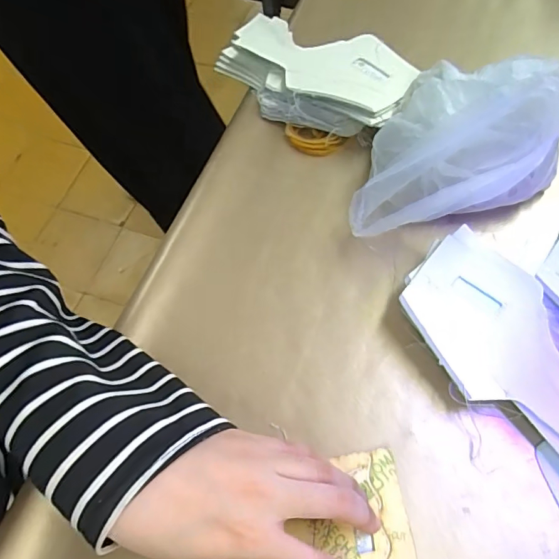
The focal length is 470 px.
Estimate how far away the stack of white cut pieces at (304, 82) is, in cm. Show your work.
Endpoints: (219, 55), (404, 96)
Physical span ≈ 16.6 cm
Span in the image = √((404 - 219)² + (96 - 55)²) = 189 px
Distance from the camera = focal length · physical span / span in the image = 470 · 16.6 / 189 = 41.3 cm
